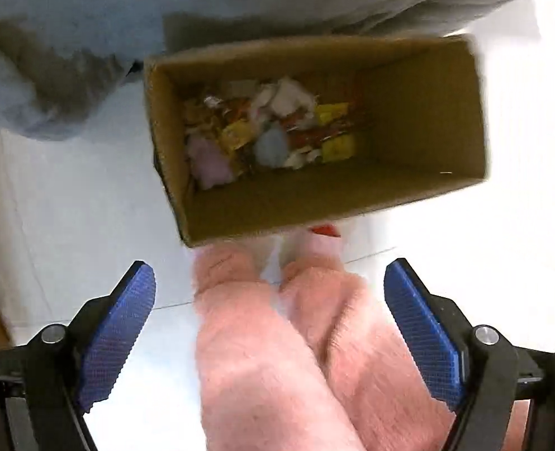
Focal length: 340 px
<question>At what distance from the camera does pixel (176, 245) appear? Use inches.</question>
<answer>It's roughly 27.7in from the lens.</answer>
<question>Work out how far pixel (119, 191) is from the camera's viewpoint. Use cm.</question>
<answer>It's about 65.1cm away.</answer>
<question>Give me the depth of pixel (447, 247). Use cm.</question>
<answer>Depth: 85.4cm.</answer>
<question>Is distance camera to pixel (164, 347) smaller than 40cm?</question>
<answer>No.</answer>
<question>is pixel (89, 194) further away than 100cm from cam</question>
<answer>No.</answer>
